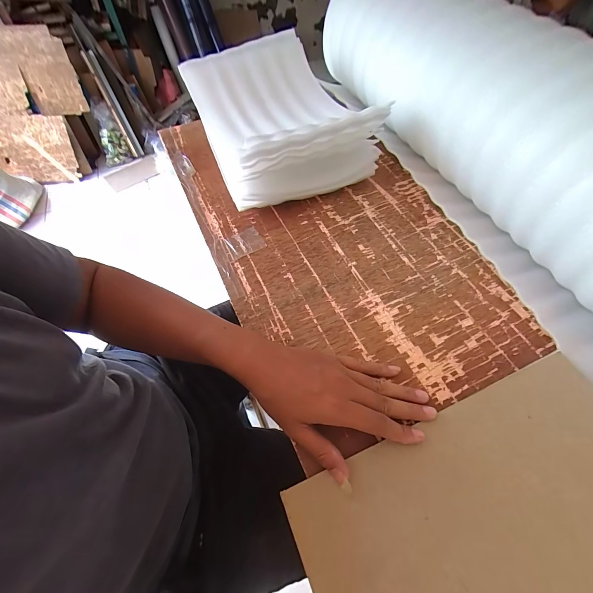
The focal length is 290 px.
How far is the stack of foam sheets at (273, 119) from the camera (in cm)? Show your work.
Edges: (215, 158), (391, 102)
Real size ~ 32.7 cm
Size in the image = sqrt((391 - 215)**2 + (158 - 102)**2) = 185 px
Depth = focal length * real size / size in the image = 290 * 32.7 / 185 = 51.3 cm
